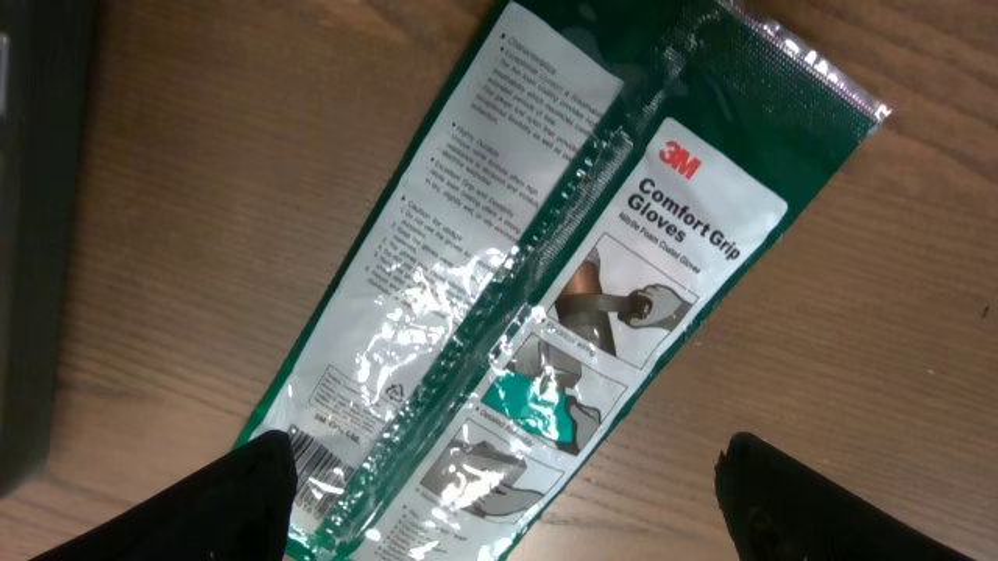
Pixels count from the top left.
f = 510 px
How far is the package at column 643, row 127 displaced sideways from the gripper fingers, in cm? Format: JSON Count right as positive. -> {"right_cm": 5.3}
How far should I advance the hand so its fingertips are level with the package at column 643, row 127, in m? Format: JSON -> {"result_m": 0.125}
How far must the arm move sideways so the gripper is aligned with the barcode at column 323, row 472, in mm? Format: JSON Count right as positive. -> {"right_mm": -85}
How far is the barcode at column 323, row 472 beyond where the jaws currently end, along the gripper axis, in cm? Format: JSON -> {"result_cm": 10.5}
